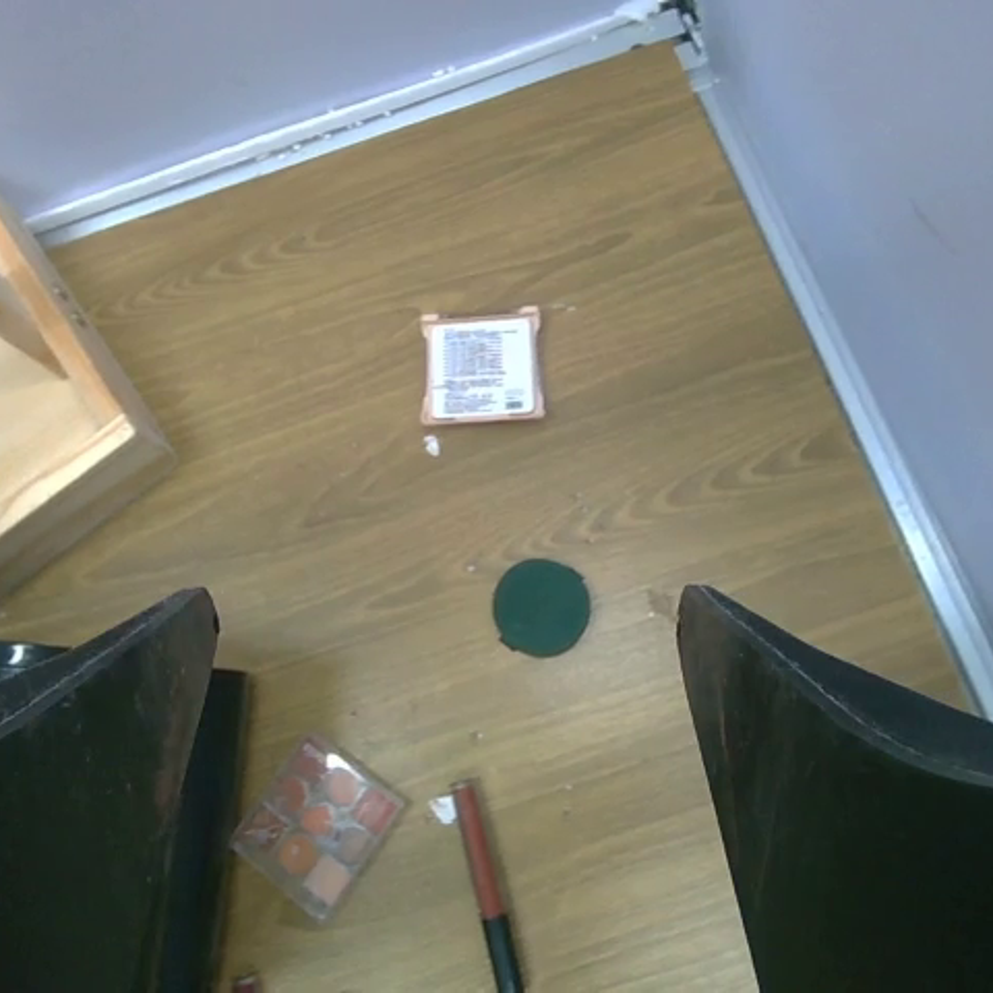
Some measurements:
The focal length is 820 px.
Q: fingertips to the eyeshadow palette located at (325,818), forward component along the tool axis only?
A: About 64 mm.
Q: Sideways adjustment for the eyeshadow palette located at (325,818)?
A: Left 71 mm.
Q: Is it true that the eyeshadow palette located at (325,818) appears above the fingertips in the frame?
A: No.
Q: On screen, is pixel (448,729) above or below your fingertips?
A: Below.
